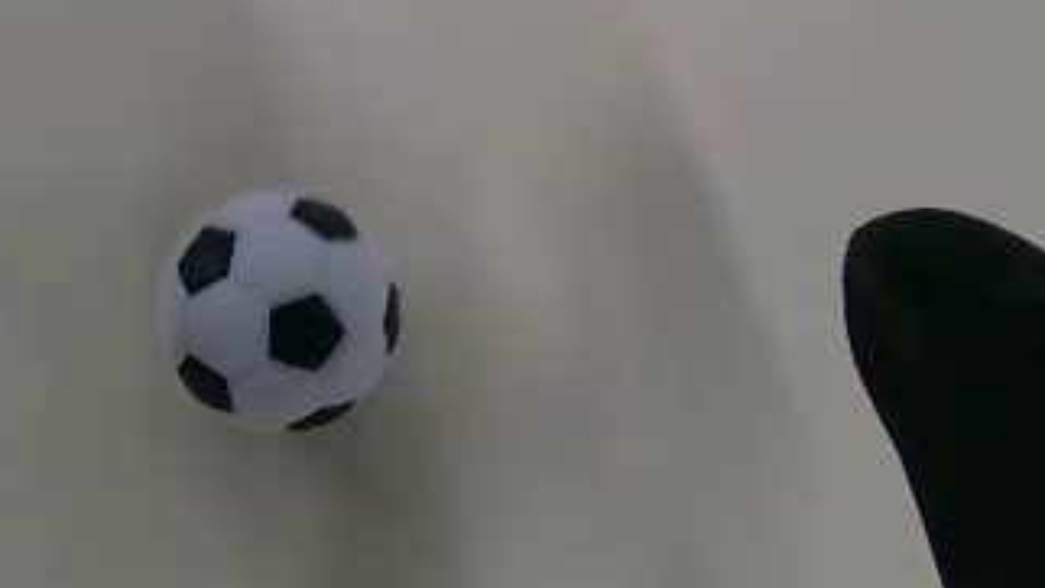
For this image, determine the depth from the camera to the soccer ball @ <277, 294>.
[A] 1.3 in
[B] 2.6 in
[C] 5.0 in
C
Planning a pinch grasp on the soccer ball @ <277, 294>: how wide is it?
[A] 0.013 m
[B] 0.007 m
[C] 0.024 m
C
